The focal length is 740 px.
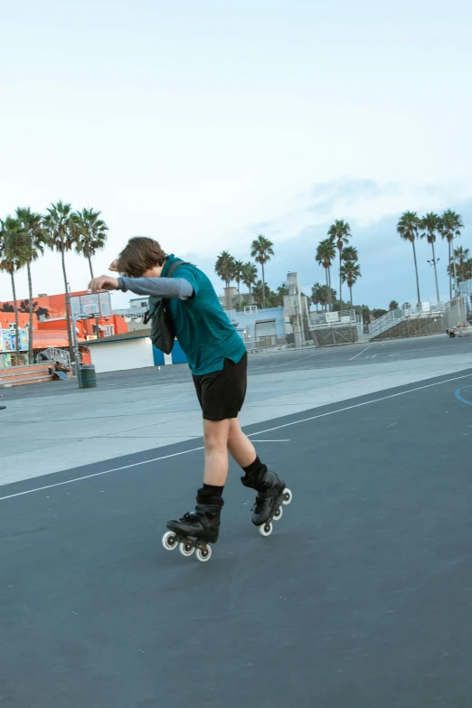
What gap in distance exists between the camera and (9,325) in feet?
236

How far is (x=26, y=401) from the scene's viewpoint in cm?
2258

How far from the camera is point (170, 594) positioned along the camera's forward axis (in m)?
3.37

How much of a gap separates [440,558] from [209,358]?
1498 mm

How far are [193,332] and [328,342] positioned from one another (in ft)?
219

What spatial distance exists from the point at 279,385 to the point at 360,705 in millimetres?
15756

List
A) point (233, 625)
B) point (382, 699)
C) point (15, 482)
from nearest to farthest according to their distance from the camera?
1. point (382, 699)
2. point (233, 625)
3. point (15, 482)

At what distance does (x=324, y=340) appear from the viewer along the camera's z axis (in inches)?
2751

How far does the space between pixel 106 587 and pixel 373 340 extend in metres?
69.0

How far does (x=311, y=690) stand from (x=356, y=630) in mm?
469

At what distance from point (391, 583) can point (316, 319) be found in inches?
2905

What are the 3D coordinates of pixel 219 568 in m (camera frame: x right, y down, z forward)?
(-0.08, 1.08, 3.70)

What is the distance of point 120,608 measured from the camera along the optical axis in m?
3.25

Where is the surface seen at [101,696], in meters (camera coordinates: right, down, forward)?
(-0.44, 1.12, 2.41)

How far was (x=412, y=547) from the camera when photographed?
3695 millimetres

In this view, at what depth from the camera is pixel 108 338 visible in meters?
61.9

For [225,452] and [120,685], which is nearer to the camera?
[120,685]

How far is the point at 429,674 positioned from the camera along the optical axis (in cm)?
233

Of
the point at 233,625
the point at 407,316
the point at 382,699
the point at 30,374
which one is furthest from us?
the point at 407,316

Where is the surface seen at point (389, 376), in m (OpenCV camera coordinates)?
(3.51, 0.52, 16.89)

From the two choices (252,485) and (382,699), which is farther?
(252,485)

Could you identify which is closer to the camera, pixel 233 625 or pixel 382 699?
pixel 382 699

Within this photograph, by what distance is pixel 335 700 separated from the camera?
2232mm
